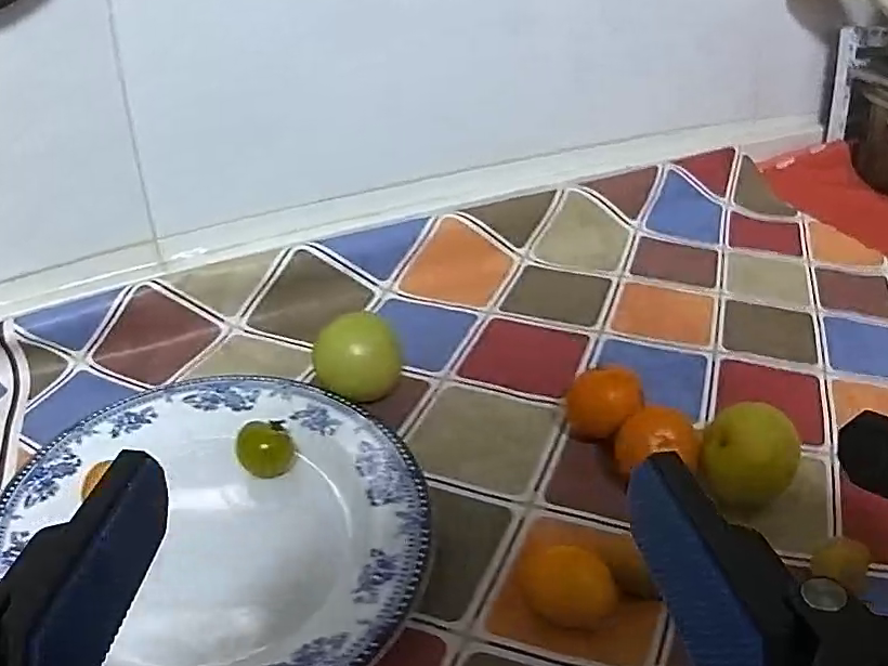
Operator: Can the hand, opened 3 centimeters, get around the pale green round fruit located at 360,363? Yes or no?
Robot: no
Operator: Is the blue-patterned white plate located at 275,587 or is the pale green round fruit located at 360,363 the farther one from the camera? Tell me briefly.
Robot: The pale green round fruit is further.
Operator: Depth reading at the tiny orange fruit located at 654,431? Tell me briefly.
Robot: Its depth is about 28.3 centimeters.
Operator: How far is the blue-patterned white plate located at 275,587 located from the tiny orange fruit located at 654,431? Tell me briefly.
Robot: Close to 18.2 centimeters.
